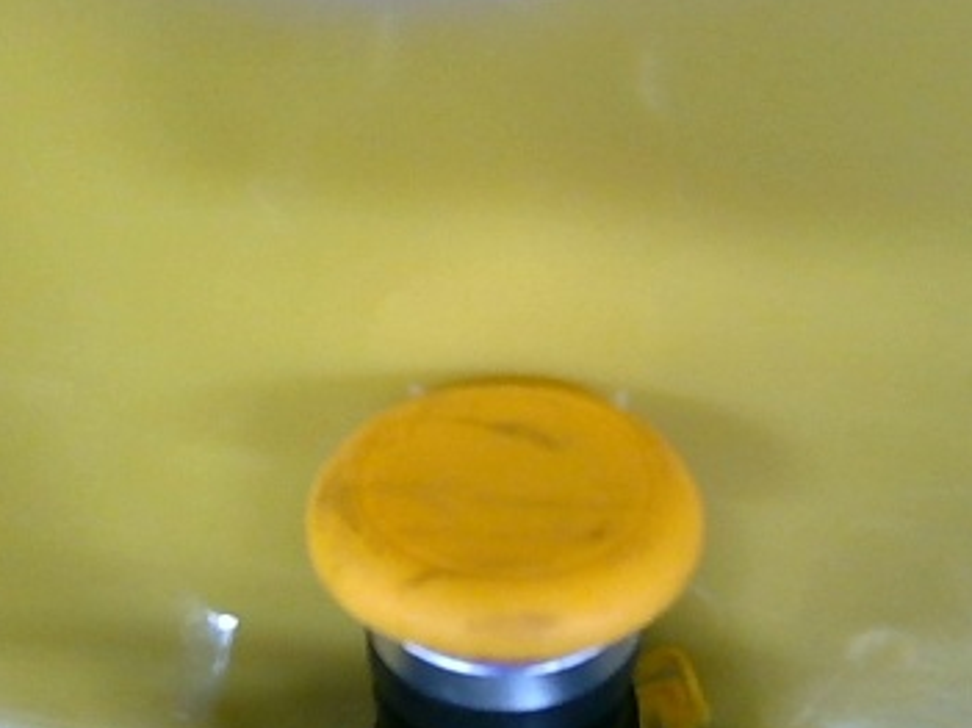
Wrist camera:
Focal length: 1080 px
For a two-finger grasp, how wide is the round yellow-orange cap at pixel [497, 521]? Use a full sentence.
The real-world width of the round yellow-orange cap at pixel [497, 521] is close to 39 mm.

